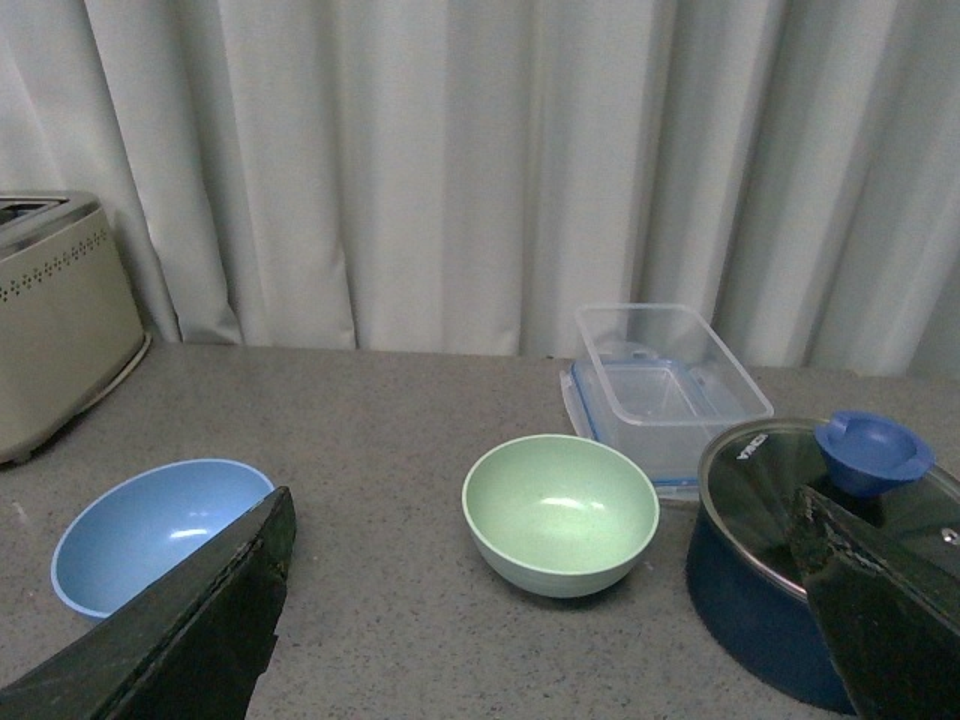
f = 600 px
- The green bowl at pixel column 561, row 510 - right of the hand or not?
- yes
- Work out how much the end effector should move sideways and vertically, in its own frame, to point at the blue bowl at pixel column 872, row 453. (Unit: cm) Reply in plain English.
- Move 21.7cm right and 14.5cm down.
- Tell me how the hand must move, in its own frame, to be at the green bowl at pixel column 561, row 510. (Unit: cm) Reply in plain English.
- You'd move 5.5cm right, 26.6cm down and 27.8cm forward.
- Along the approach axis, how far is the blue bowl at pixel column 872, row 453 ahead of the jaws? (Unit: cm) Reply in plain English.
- That'd be 19.6cm.
